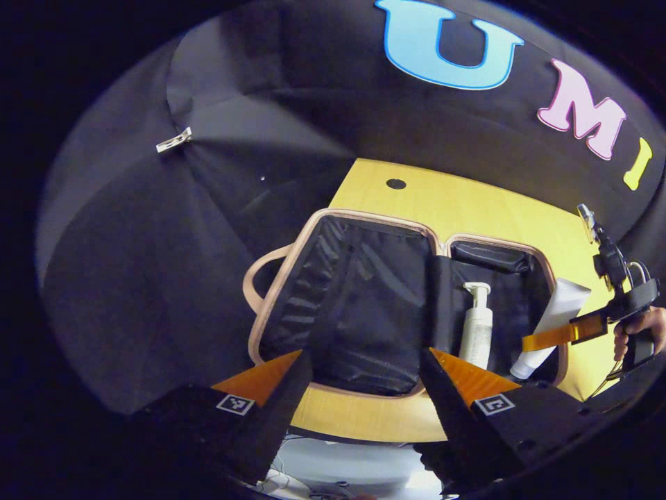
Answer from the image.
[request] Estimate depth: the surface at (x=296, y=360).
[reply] 4.9 inches
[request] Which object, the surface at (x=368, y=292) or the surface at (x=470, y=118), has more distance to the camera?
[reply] The surface at (x=470, y=118)
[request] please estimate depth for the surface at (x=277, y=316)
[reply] 10.6 inches
